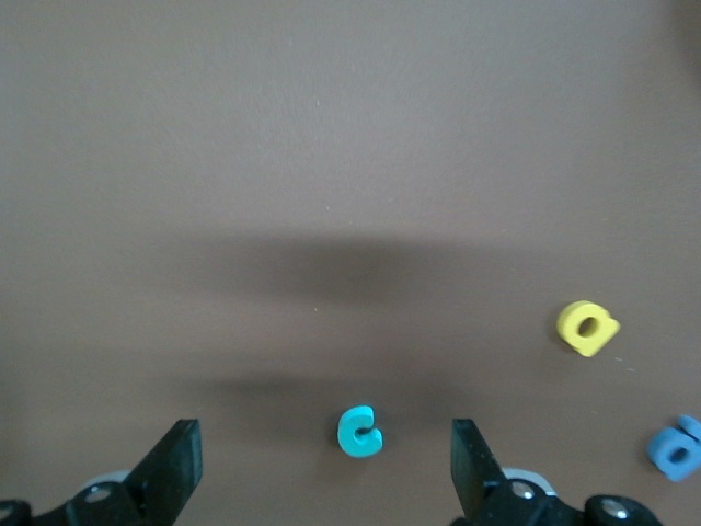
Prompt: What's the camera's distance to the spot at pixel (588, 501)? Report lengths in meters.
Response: That's 0.099 m.

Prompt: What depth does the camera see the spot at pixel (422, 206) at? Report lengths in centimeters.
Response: Looks like 20.8 cm.

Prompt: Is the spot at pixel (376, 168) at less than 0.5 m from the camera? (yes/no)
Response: Yes.

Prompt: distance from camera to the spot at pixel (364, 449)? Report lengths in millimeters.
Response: Close to 223 mm.

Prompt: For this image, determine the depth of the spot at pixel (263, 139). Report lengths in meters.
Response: 0.200 m, roughly.

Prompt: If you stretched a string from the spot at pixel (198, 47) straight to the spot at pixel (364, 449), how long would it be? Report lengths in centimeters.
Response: Roughly 21.3 cm in a straight line.

